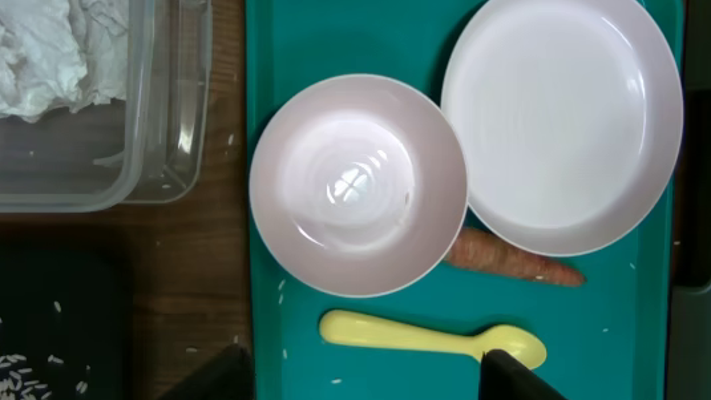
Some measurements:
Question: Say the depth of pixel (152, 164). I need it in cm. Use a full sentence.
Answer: Pixel (152, 164) has a depth from the camera of 25.3cm.

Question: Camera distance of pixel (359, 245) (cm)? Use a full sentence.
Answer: Pixel (359, 245) sits 27.6cm from the camera.

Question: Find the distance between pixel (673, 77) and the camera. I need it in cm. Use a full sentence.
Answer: The camera is separated from pixel (673, 77) by 30.1cm.

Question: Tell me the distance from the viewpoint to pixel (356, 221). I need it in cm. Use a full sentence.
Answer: Pixel (356, 221) appears at a camera distance of 27.6cm.

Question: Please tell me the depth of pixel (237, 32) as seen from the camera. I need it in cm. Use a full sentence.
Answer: In this image, the depth of pixel (237, 32) is roughly 26.4cm.

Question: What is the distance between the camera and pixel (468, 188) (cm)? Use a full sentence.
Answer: The camera sees pixel (468, 188) at a depth of 24.0cm.

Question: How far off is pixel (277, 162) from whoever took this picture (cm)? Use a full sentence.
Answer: Along the camera's viewing axis, pixel (277, 162) is 25.0cm out.

